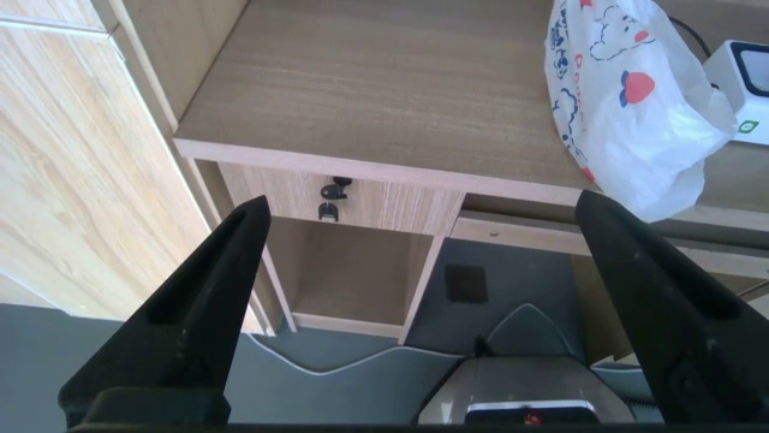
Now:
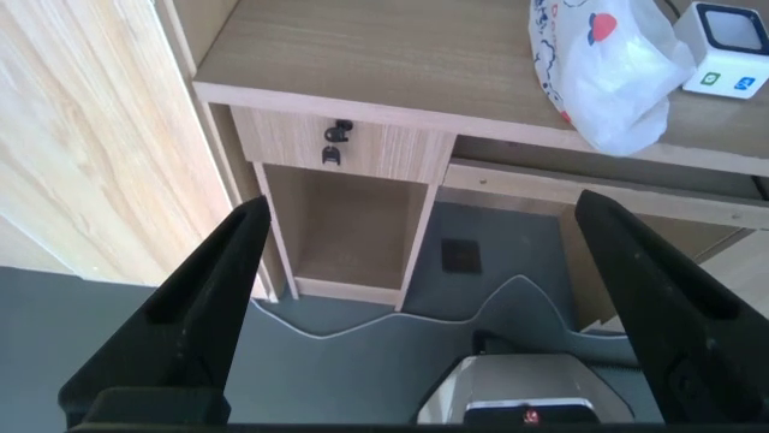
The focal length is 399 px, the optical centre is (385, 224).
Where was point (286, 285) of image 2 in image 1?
[283, 319]
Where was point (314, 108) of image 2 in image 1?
[309, 166]
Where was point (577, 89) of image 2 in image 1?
[605, 153]
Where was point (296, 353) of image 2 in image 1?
[294, 390]
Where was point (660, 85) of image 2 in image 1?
[702, 154]
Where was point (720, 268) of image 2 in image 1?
hidden
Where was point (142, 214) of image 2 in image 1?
[127, 260]
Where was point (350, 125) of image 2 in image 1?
[349, 181]
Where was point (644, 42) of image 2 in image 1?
[688, 110]
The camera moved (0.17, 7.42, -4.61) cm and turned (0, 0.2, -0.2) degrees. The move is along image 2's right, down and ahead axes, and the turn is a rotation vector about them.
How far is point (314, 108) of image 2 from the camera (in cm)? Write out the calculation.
Match in image 1: (309, 166)
Lens distortion: small
With the camera's turn undone = (309, 166) rotated by (0, -0.2, 0.2) degrees = (308, 166)
Disparity in y = 166 - 108 = 58 px
Pixels from centre = 166 - 224 = -58 px
Depth = (focal length * move down - pixels from centre * move ahead) / disparity = (399 * 7.42 - (-58) * (-4.61)) / 58 = (2960.58 - 267.38) / 58 = 2693.2 / 58 = 46.4 cm
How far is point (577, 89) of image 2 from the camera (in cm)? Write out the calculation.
Match in image 1: (605, 153)
Lens distortion: small
With the camera's turn undone = (605, 153) rotated by (0, -0.2, 0.2) degrees = (603, 154)
Disparity in y = 154 - 89 = 65 px
Pixels from centre = 154 - 224 = -70 px
Depth = (focal length * move down - pixels from centre * move ahead) / disparity = (399 * 7.42 - (-70) * (-4.61)) / 65 = (2960.58 - 322.7) / 65 = 2637.88 / 65 = 40.6 cm
